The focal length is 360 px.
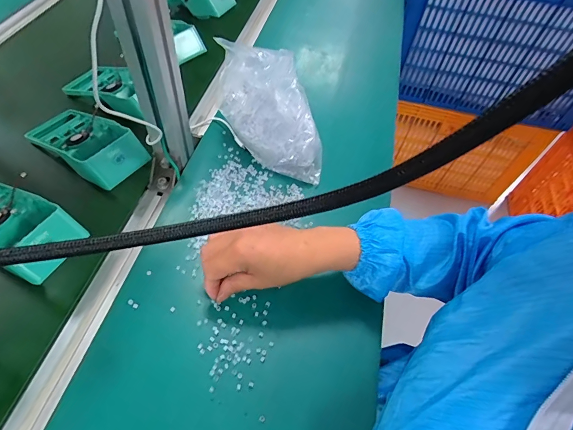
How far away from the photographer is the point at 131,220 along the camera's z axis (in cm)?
46.9

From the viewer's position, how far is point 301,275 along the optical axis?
14.37 inches

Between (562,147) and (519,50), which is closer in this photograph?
(519,50)

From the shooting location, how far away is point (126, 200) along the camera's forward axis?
480 mm

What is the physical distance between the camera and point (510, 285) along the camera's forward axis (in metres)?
0.256

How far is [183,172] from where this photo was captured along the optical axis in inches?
19.83

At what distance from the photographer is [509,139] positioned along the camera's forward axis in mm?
1248

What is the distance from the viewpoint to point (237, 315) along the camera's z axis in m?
0.399

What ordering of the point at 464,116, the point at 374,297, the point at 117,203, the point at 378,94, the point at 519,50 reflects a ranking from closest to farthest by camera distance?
the point at 374,297 < the point at 117,203 < the point at 378,94 < the point at 519,50 < the point at 464,116

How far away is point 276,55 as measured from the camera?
0.471m

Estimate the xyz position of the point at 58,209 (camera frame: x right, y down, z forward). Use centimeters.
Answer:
(-26.0, -0.6, 40.6)

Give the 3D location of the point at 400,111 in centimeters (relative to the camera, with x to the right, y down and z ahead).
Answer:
(39.6, -35.8, 123.5)

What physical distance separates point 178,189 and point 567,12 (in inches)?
41.42

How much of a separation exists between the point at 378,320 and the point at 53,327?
35.6 centimetres

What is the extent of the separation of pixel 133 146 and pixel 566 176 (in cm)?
145.6

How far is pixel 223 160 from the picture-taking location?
0.530 m

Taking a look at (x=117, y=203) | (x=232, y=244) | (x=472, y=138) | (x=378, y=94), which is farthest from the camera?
(x=472, y=138)

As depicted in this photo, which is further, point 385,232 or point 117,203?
point 117,203

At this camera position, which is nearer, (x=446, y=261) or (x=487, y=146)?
(x=446, y=261)

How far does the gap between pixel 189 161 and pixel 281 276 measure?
0.821 ft

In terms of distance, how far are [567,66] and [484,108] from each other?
239 millimetres

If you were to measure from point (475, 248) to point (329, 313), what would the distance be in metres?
0.172

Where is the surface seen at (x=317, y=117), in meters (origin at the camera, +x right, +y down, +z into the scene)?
(0.077, -0.240, 0.878)
